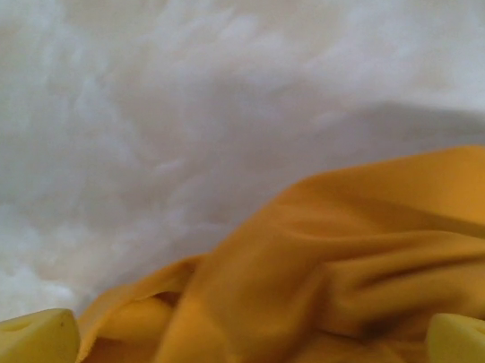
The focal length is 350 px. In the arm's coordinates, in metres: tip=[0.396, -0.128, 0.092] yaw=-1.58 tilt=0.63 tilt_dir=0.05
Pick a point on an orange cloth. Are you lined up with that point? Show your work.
Orange cloth: at (320, 296)
Where the gripper would land if it went straight down: (258, 305)
Error right in the image: about 0.026 m
Error up in the image: about 0.003 m
Image right, in the arm's axes = (cos(yaw), sin(yaw)) = (cos(-1.58), sin(-1.58)) = (-0.009, -1.000)
Image up, in the arm's axes = (-sin(yaw), cos(yaw)) = (1.000, -0.009)
Move = error right * image right + error up * image up = 0.026 * (-0.009, -1.000) + 0.003 * (1.000, -0.009) = (0.003, -0.026) m
Target = tip + move = (0.396, -0.128) + (0.003, -0.026) = (0.399, -0.154) m
Distance to move = sqrt(0.003^2 + (-0.026)^2) = 0.026 m
Lined up (within 0.02 m)? 0.026 >= 0.02, so no
